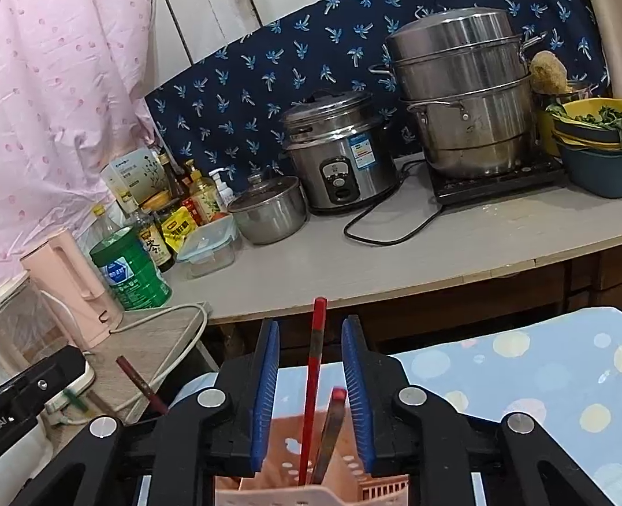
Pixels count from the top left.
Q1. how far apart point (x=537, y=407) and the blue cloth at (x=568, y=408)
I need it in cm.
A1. 3.4 centimetres

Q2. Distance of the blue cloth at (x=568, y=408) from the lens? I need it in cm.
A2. 27.1 centimetres

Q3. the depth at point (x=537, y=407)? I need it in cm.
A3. 29.1 centimetres

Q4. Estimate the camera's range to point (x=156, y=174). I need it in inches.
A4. 43.7 inches

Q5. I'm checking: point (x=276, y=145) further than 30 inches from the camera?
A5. yes

